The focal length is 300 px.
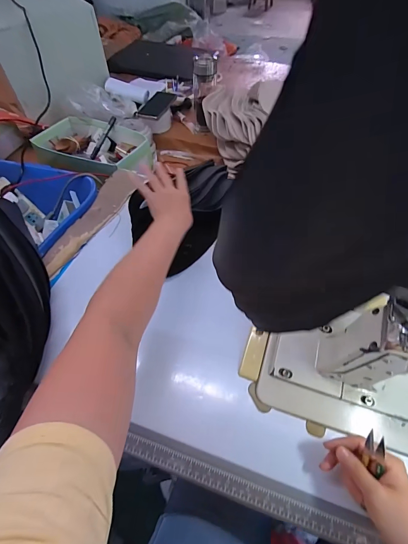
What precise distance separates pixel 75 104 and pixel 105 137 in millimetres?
137

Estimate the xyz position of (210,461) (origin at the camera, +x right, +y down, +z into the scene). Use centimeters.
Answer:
(0.8, 24.4, 39.0)

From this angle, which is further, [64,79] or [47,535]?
[64,79]

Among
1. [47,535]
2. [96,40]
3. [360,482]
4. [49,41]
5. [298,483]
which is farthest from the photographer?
[96,40]

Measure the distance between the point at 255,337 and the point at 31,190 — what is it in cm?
70.4

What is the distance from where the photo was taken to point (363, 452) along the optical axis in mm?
347

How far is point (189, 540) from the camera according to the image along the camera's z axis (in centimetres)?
44.1

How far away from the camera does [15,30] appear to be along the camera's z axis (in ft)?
2.55

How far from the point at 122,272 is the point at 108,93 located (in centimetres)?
82.5

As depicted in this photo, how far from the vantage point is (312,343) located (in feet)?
1.47

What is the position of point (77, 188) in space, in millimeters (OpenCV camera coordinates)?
(-309, -204, 738)

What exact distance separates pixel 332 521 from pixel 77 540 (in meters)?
0.32

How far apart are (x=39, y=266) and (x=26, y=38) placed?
2.293 ft

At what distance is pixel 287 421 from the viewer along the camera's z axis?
0.42 m

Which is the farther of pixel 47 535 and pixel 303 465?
pixel 303 465

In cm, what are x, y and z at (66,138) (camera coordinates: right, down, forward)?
(-39.8, -38.5, 87.4)

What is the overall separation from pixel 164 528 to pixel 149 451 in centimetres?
17.2

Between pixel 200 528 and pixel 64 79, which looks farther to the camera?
pixel 64 79

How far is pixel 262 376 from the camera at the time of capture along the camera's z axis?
17.50 inches

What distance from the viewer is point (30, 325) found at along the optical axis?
424 mm

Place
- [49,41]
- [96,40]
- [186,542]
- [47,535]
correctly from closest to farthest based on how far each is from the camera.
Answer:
1. [47,535]
2. [186,542]
3. [49,41]
4. [96,40]

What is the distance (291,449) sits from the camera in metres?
0.40

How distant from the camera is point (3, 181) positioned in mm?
804
